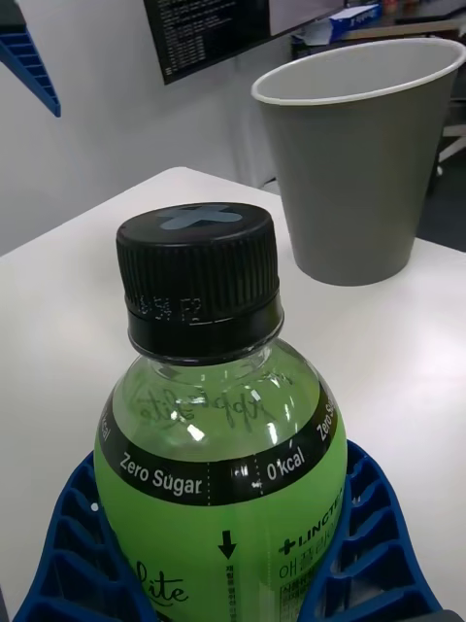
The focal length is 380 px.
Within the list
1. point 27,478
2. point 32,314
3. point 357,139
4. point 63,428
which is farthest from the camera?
point 32,314

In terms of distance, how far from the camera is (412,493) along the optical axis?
297 mm

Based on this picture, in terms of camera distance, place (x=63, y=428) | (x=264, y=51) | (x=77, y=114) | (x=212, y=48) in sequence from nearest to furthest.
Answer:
(x=63, y=428) < (x=212, y=48) < (x=77, y=114) < (x=264, y=51)

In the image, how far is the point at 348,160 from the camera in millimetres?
362

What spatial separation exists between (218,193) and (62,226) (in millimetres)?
342

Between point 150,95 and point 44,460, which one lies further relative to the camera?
point 150,95

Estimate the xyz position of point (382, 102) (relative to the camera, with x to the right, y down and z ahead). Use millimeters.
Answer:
(128, -178, 318)

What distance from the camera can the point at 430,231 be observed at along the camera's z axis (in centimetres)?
168.9

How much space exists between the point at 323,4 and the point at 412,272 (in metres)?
1.766

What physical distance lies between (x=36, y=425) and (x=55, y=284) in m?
0.289

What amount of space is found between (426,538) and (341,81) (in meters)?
0.502

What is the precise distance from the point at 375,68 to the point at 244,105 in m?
1.773

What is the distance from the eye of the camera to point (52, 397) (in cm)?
44.9

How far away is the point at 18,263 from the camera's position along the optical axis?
722 millimetres

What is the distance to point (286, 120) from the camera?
1.195ft

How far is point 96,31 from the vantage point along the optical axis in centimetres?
142.9

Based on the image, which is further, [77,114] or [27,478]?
[77,114]

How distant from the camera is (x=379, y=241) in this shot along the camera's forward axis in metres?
0.432

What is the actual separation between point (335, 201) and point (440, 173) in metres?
2.025

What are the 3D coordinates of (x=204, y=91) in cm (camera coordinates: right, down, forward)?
(-12.2, -108.3, 184.4)

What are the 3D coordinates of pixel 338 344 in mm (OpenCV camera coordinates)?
(120, 33, 422)

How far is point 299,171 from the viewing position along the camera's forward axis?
39.9cm

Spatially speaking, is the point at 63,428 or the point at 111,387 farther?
the point at 111,387
